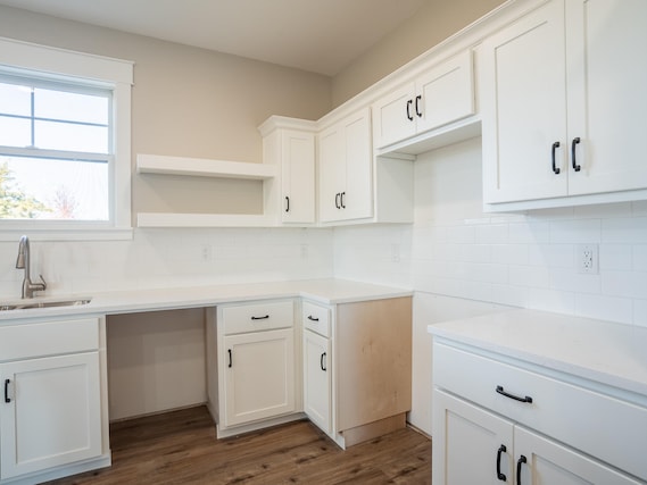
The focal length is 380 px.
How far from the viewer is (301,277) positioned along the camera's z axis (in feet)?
11.0

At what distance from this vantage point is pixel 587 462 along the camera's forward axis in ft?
3.61

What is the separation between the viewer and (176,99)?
2.90 meters

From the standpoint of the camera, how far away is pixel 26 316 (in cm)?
193

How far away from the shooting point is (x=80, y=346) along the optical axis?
204cm

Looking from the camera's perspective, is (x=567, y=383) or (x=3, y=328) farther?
(x=3, y=328)

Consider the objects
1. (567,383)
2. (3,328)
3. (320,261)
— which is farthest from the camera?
(320,261)

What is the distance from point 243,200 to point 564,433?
2.59 m

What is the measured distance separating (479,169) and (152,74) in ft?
7.86

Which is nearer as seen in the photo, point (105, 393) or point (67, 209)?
point (105, 393)

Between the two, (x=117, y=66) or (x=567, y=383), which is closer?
(x=567, y=383)

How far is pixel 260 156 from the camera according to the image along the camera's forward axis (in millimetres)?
3229

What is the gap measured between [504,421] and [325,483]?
1113 mm

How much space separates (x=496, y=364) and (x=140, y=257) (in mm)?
2418

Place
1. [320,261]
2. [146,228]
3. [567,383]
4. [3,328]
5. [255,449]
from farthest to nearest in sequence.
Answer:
[320,261] → [146,228] → [255,449] → [3,328] → [567,383]

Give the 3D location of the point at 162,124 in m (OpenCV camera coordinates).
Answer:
(-1.21, -0.89, 2.85)

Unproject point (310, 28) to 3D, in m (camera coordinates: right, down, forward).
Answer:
(-0.09, -1.55, 2.77)

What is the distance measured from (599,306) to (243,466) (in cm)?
197

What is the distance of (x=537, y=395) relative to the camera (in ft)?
4.01

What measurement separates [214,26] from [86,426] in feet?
8.75

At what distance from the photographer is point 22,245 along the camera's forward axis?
2282mm

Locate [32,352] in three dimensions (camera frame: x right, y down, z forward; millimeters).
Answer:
(-1496, 567, 1942)

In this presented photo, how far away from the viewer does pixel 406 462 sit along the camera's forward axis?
218cm
